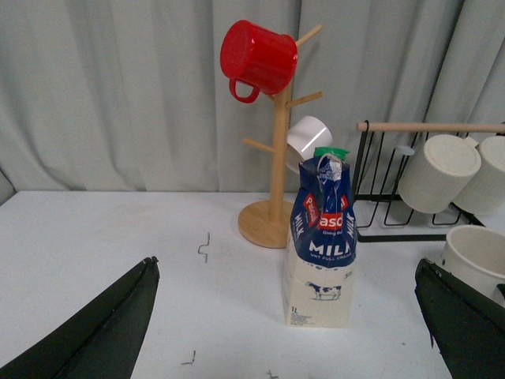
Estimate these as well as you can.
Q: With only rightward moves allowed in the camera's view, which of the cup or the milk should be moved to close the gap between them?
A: The milk
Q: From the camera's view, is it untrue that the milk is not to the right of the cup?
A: No
